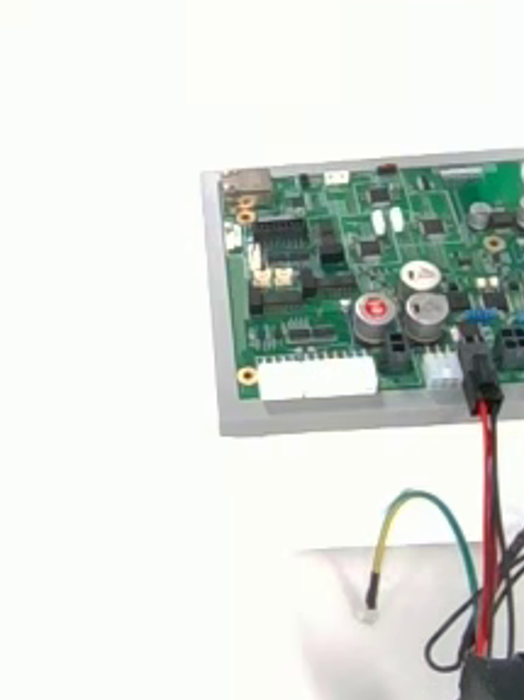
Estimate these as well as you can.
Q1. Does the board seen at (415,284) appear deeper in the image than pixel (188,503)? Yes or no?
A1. no

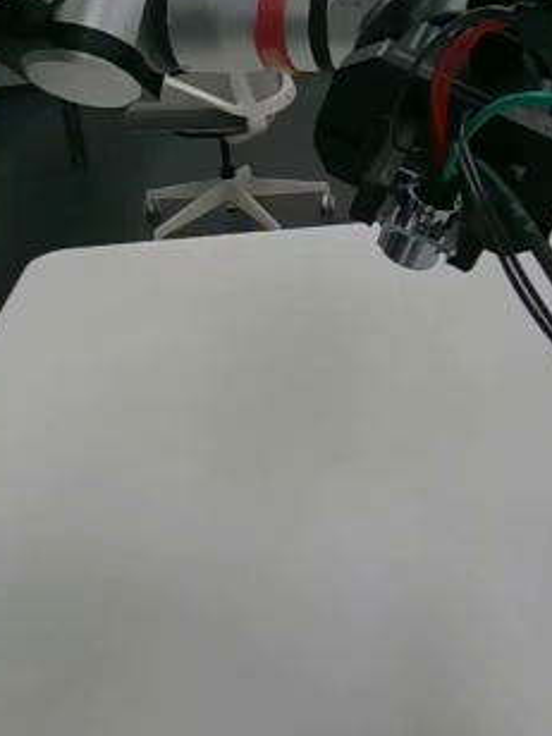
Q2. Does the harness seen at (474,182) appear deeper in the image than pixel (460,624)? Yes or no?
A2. no

